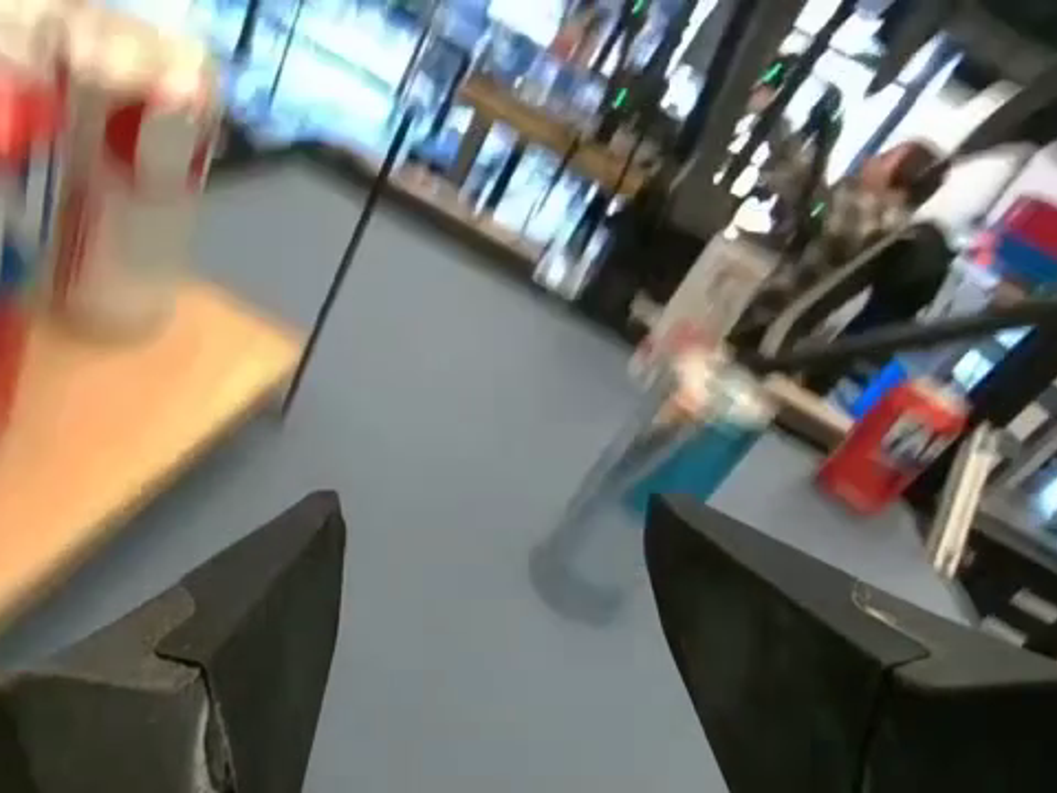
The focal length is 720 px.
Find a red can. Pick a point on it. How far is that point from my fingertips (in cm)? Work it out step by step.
Where the fingertips would meet: pixel (495, 529), depth ≈ 11.0 cm
Red can: pixel (910, 428), depth ≈ 62.3 cm
Forward = object depth - fingertip depth = 62.3 - 11.0 = 51.3 cm
Right of the fingertips ≈ 41.4 cm
Down from the fingertips ≈ 0.2 cm
Total distance = √(forward² + right² + down²) = √(51.3² + 41.4² + 0.2²) = 65.9 cm
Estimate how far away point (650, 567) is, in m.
0.104
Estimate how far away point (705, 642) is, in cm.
8.7
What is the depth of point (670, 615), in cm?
9.7
